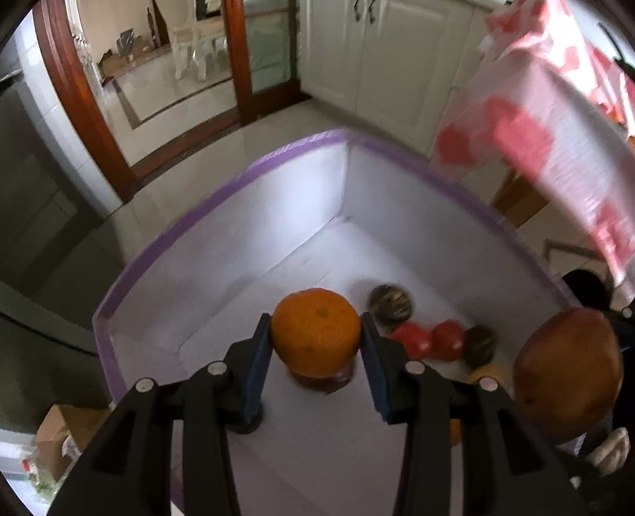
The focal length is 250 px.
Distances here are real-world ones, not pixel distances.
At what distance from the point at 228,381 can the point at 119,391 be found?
0.092 m

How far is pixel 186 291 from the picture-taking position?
0.184m

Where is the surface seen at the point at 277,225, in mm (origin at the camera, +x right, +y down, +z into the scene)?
(-37, -30, 228)

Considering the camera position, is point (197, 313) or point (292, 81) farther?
point (292, 81)

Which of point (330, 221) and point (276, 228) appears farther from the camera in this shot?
point (330, 221)

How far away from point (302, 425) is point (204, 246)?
0.170 meters

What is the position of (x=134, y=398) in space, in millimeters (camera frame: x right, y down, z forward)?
(-58, 45, 55)

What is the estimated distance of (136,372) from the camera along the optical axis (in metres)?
0.122

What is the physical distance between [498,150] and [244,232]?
0.196 metres

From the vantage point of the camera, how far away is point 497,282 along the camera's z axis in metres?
0.177

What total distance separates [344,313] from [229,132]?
132.0 centimetres

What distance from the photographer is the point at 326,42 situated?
81.8 centimetres

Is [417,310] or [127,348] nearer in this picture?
[127,348]

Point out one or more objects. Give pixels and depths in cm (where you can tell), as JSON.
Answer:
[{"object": "striped dark fruit", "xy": [390, 303], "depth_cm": 22.3}, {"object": "cardboard box", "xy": [60, 434]}, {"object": "apple", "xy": [569, 368]}, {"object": "wood-framed glass door", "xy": [237, 50]}]

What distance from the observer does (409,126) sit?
864 millimetres

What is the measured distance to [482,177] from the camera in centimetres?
75.0

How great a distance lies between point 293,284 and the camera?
0.250 meters

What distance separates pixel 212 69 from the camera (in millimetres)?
1593
